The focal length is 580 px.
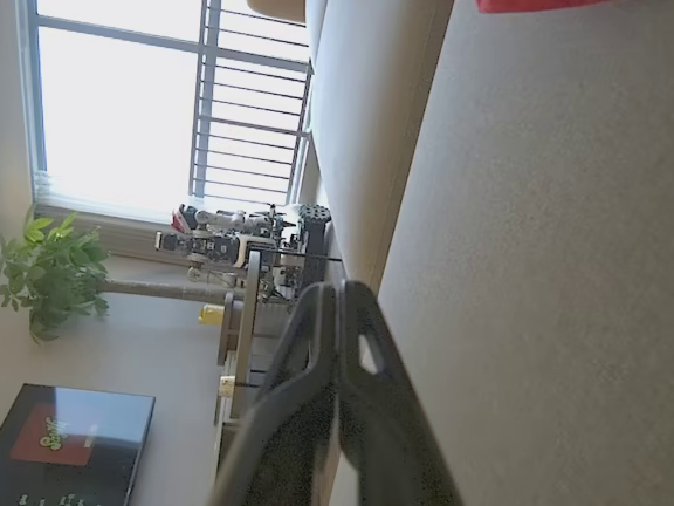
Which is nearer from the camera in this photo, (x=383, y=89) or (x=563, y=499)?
(x=563, y=499)

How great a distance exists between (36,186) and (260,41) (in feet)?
6.793

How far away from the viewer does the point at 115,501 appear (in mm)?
2730

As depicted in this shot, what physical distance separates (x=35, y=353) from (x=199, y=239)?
127.0 centimetres

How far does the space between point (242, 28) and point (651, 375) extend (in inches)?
166.09

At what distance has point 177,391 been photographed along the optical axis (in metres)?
3.438

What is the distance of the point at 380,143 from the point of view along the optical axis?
0.751m

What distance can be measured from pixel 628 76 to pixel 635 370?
0.331 feet

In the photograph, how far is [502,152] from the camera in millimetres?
286

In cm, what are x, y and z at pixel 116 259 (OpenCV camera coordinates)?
(-165.7, 4.6, 430.8)

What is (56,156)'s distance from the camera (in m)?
4.434

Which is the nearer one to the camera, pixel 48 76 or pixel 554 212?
pixel 554 212

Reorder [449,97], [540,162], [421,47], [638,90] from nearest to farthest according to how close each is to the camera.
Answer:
1. [638,90]
2. [540,162]
3. [449,97]
4. [421,47]

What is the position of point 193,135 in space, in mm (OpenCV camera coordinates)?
(-1099, -905, 4399)

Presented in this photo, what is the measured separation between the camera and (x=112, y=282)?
3924 millimetres

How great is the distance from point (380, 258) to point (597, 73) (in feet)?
1.861

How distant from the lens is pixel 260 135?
14.475 ft

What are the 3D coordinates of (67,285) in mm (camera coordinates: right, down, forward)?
(-1725, 204, 3660)

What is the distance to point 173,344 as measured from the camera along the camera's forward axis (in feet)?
12.378

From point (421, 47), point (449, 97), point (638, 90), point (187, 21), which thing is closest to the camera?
point (638, 90)

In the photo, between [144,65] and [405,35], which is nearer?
[405,35]

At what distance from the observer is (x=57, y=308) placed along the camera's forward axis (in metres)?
3.649
